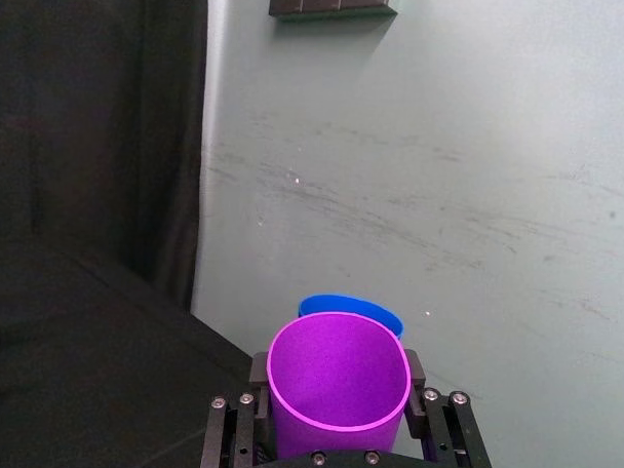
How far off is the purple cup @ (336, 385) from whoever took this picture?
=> It's about 17.0 cm away.
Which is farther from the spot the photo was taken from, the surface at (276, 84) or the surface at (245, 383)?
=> The surface at (276, 84) is more distant.
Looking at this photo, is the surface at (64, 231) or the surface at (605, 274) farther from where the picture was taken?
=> I'd go with the surface at (64, 231).
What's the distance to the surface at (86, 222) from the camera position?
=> The surface at (86, 222) sits about 82.0 cm away.
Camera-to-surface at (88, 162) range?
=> Roughly 79.0 cm from the viewpoint.
